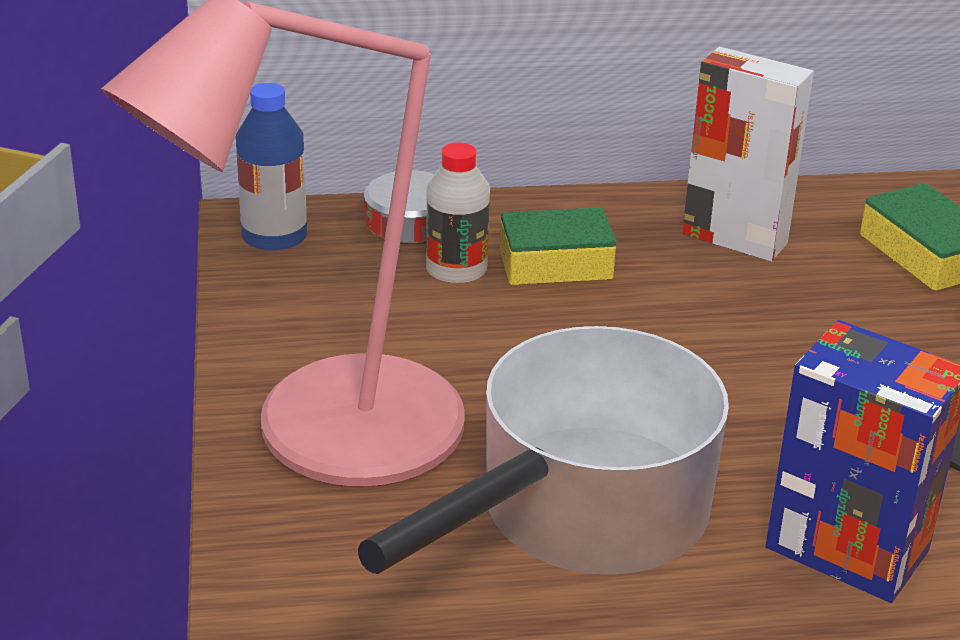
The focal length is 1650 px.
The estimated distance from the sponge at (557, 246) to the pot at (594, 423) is 0.22 metres.
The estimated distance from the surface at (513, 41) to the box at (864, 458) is 0.86 metres.
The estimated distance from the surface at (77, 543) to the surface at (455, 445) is 1.08 metres.
